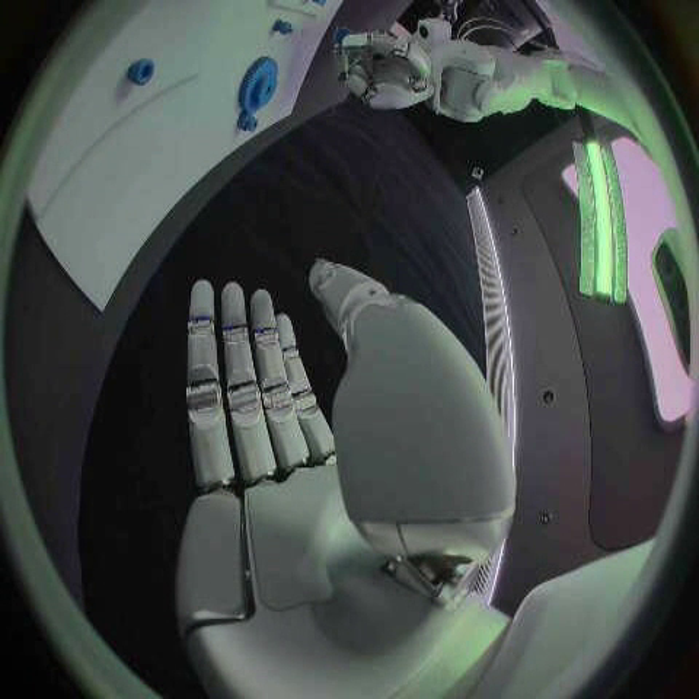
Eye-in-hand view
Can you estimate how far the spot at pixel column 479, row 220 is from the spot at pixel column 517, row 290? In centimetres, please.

96.8

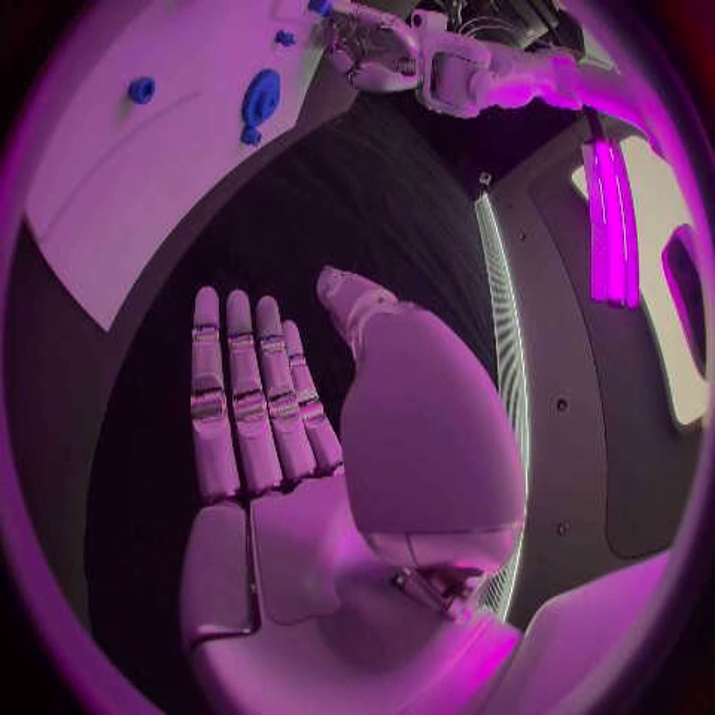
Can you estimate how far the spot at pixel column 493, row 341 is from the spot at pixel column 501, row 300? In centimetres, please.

37.2

